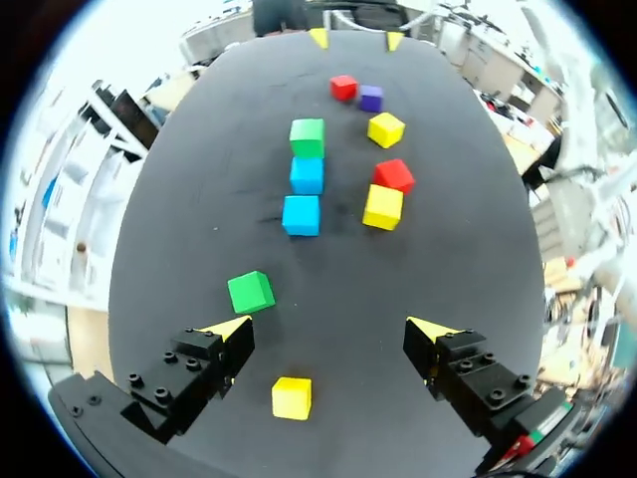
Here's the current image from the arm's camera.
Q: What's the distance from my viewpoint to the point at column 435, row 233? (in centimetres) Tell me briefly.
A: The camera is separated from the point at column 435, row 233 by 20.7 cm.
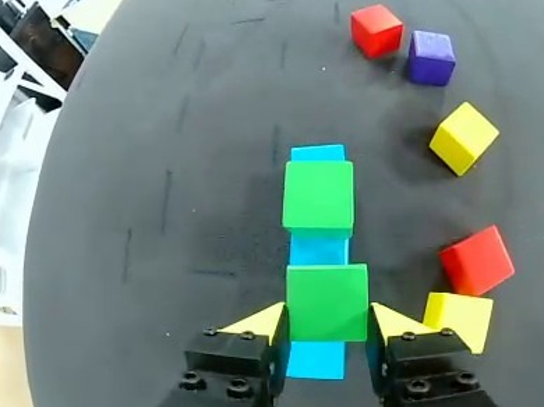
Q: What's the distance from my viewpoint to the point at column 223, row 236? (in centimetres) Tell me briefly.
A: The camera is separated from the point at column 223, row 236 by 19.3 cm.
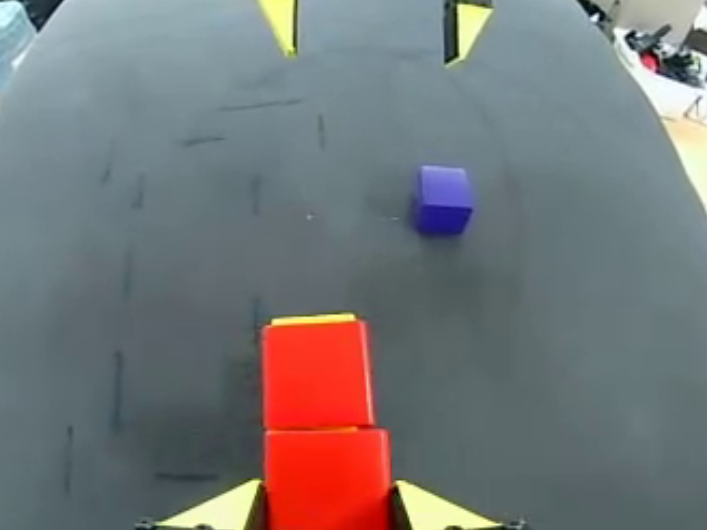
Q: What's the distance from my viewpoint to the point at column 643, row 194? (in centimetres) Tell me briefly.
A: The camera is separated from the point at column 643, row 194 by 32.1 cm.
